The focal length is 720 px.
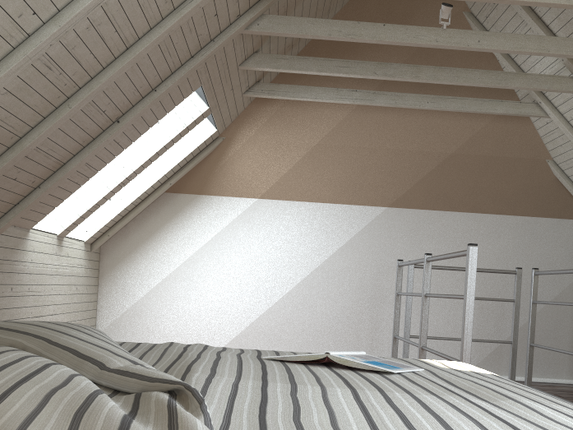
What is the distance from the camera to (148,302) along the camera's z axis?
556cm

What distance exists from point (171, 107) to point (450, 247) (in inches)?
104

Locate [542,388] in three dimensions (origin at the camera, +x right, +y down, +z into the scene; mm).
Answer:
(1866, 1260, 5130)

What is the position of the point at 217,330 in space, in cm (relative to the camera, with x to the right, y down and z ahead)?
(-54, 89, 555)

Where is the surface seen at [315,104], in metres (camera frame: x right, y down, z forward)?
(0.21, -0.78, 5.25)

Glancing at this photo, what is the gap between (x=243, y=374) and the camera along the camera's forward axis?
1172mm

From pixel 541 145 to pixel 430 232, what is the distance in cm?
103

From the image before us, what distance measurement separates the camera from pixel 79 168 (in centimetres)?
376

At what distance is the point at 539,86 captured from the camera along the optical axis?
432cm

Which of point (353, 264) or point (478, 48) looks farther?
point (353, 264)

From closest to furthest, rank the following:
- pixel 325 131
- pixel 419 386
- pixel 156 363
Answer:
pixel 419 386, pixel 156 363, pixel 325 131

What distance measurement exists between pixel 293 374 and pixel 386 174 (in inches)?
173

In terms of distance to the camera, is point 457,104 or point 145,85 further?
point 457,104

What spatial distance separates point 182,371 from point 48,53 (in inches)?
67.8

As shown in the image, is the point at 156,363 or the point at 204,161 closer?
the point at 156,363

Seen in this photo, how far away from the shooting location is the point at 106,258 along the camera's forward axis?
220 inches

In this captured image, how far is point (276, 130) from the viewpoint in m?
5.36

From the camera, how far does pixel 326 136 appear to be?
212 inches

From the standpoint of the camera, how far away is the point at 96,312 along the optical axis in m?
5.54

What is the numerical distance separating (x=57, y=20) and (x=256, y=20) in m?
1.49

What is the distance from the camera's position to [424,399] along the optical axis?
1.07 metres

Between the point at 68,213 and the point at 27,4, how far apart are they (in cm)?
242

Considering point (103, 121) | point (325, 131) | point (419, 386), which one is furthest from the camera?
point (325, 131)
